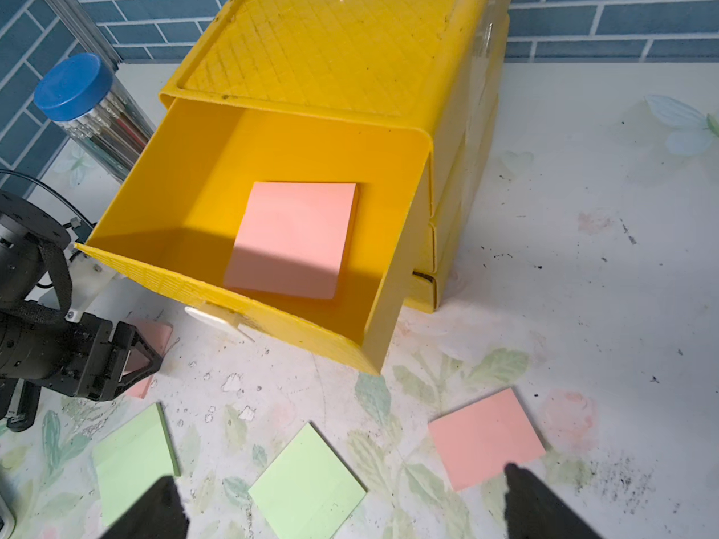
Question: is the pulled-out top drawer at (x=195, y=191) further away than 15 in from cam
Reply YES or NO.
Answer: NO

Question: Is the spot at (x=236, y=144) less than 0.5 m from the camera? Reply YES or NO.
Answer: YES

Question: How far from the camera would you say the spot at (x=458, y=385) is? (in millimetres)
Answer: Its depth is about 354 mm.

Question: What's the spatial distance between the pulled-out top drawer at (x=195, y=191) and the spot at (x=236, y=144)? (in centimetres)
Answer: They're about 4.9 cm apart.

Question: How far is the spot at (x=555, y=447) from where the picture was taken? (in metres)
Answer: Estimated at 0.321 m.

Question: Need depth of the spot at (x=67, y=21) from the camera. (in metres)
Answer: Its depth is about 0.658 m.

